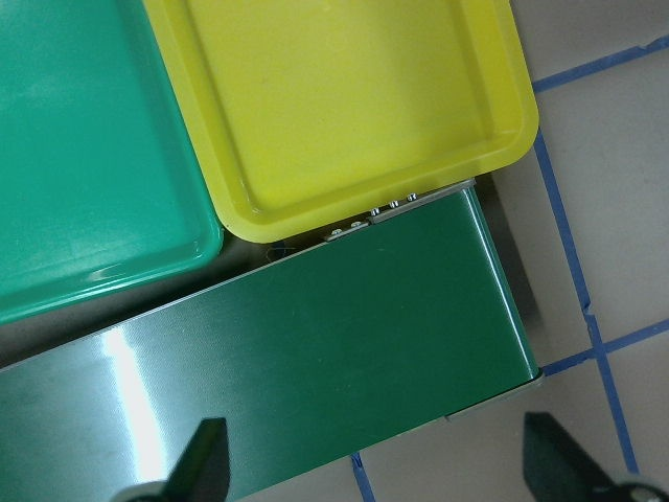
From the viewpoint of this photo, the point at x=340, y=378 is 13.7 in away.
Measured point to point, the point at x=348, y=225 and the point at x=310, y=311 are 3.4 in apart.
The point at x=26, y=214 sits 15.3 in from the camera.
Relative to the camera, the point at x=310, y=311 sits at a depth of 13.5 in.
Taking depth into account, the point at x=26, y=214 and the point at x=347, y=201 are 10.1 in apart.
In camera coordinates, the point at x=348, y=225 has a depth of 15.6 in.
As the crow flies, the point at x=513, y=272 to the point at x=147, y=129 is 12.9 in.
